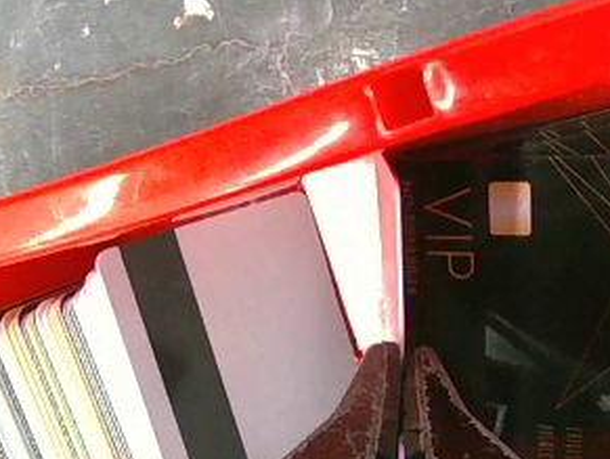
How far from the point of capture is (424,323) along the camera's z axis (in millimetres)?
163

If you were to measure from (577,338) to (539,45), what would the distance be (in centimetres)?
7.6

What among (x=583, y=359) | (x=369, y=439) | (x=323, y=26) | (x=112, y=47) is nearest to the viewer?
(x=369, y=439)

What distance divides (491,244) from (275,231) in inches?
1.69

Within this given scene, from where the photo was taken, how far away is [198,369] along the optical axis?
0.542 feet

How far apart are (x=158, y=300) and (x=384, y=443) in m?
0.075

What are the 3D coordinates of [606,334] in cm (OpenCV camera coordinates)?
(6.1, 2.1, 15.8)

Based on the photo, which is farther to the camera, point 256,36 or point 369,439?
point 256,36

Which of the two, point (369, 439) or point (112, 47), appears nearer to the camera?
point (369, 439)

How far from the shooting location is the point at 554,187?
0.520ft

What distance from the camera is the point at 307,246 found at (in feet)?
0.535

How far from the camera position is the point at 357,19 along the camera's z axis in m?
0.185

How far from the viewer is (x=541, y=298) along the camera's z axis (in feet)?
0.530

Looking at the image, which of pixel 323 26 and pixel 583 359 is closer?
pixel 583 359

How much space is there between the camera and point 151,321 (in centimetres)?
16.3

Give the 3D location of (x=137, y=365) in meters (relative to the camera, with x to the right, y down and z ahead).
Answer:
(-0.032, 0.026, 0.163)

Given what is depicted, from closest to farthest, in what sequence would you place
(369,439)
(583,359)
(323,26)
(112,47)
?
(369,439)
(583,359)
(323,26)
(112,47)

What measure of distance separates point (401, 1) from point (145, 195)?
0.265 feet

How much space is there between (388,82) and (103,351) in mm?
85

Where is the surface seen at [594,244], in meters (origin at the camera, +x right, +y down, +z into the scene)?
(0.057, 0.003, 0.157)

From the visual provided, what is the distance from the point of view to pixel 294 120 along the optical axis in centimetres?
11.7

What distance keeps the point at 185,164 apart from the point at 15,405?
0.271 ft

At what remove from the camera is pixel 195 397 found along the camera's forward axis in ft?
0.543
